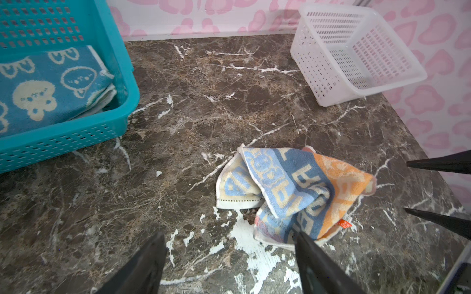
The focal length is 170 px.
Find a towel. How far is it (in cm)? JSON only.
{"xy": [303, 187], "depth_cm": 29.7}
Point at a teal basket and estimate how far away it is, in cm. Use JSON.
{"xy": [41, 26], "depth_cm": 27.5}
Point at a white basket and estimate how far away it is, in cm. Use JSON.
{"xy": [354, 58], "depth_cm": 57.5}
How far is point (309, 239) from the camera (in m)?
0.081
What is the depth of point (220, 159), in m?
0.321
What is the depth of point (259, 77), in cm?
42.8
